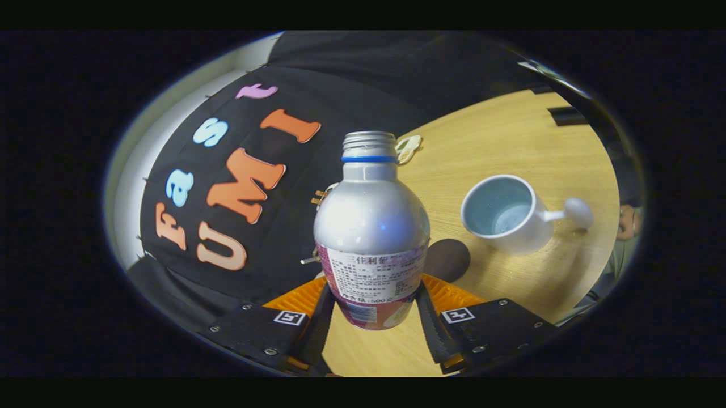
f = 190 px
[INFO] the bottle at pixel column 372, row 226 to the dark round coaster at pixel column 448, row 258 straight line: 0.206 m
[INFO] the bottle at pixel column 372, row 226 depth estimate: 0.075 m
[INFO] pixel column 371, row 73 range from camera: 0.607 m
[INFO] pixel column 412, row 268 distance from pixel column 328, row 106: 0.739 m
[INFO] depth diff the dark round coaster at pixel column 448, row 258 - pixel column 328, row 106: -0.369 m
